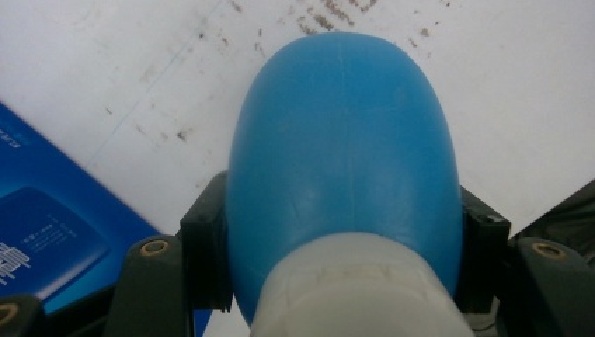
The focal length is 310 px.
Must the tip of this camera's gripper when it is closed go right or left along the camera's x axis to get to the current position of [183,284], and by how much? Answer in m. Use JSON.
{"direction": "left", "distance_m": 0.032}

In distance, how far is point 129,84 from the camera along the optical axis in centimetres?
22.8

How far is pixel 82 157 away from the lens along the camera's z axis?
246mm

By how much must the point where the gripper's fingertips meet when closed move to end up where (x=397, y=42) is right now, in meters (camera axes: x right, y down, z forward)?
(0.062, -0.097, 0.103)

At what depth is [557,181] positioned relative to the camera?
0.808ft

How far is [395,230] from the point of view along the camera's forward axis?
68 millimetres

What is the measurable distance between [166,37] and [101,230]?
5.81 inches

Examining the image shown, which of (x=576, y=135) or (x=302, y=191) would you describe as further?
(x=576, y=135)

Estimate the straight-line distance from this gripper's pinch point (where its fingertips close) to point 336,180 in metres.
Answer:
0.044

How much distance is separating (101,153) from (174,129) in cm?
6.5

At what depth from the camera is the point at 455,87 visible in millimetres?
225

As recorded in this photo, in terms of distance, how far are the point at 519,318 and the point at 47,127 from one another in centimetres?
30.8

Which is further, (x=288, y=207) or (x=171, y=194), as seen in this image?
(x=171, y=194)

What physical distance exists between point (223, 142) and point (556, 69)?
9.95 inches

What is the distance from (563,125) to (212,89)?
269mm

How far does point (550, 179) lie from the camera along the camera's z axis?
0.245 m

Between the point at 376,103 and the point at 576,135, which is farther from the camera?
the point at 576,135

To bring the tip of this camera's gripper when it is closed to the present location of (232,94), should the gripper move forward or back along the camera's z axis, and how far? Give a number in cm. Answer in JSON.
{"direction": "forward", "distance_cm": 11.6}

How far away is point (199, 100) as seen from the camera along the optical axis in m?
0.231

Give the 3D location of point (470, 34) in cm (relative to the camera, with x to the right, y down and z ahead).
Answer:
(12.2, -9.5, 21.4)

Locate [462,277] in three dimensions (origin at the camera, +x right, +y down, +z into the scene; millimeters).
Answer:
(43, 28, 79)

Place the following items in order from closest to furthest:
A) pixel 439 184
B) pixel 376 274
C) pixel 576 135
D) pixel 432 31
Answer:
1. pixel 376 274
2. pixel 439 184
3. pixel 432 31
4. pixel 576 135

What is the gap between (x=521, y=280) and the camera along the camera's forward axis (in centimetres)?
6.4

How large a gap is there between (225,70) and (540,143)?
25.0 cm

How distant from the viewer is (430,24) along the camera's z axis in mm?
212

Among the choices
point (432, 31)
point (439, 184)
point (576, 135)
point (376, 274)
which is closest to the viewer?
point (376, 274)

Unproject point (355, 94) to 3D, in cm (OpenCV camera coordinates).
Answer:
(1.4, -1.8, 7.4)
